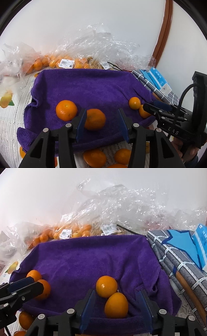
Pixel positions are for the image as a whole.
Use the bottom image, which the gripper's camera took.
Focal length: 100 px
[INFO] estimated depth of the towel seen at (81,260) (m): 0.245
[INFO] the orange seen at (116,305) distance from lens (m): 0.116
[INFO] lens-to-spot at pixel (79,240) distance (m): 0.275
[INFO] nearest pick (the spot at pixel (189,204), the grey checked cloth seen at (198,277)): grey checked cloth seen at (198,277)
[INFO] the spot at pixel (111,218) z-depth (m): 0.324
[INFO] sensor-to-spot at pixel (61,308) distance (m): 0.146
